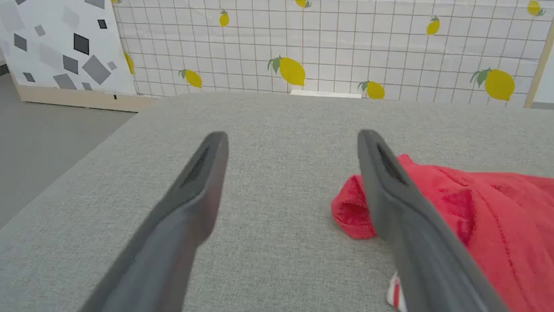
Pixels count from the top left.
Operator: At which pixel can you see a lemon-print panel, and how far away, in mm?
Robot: x=322, y=8, 881 millimeters
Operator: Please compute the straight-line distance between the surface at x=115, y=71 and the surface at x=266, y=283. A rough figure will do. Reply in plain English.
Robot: ~1138 millimeters
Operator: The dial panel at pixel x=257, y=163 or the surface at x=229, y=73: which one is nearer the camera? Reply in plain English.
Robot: I'd need a view that shows the dial panel, and this one doesn't.
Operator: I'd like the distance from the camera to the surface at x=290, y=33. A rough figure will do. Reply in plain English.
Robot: It's 942 millimeters away.
